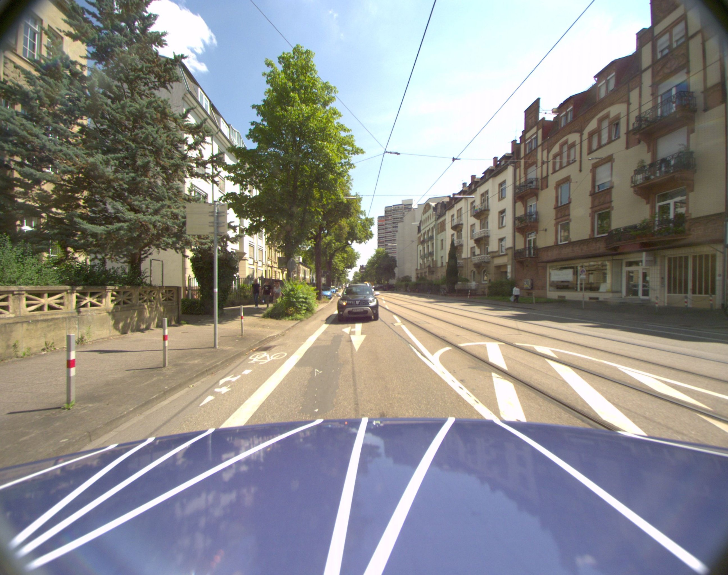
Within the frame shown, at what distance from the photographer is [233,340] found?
7.62 m

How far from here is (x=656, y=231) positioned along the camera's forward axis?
1557cm

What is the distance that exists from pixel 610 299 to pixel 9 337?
1099 inches

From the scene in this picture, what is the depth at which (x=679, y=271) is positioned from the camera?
15.2m

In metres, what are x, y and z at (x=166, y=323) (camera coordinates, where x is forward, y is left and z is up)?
(9.09, 7.06, -1.18)

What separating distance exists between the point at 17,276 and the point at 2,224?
269 centimetres

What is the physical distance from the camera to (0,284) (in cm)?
497

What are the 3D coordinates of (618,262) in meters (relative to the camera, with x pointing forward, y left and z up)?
(18.76, -18.56, 2.05)

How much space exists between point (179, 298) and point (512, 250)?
3174cm

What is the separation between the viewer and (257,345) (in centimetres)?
727

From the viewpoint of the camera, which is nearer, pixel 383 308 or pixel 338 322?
pixel 338 322

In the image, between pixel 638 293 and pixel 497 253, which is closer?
pixel 638 293

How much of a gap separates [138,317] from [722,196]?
26779 mm

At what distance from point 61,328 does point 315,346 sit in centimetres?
566

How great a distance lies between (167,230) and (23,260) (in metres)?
2.74

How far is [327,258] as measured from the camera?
3471cm

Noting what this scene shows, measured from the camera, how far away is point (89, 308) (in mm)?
6358

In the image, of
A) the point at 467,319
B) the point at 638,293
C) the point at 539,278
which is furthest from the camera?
the point at 539,278

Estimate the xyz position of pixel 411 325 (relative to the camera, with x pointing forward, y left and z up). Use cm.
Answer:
(1011, -182, -138)

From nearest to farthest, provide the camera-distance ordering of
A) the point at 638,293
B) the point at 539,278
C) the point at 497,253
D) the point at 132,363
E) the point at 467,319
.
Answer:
the point at 132,363
the point at 467,319
the point at 638,293
the point at 539,278
the point at 497,253

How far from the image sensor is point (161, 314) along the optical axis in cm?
881

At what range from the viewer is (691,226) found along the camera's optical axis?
14538mm

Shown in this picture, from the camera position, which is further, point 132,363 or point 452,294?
point 452,294
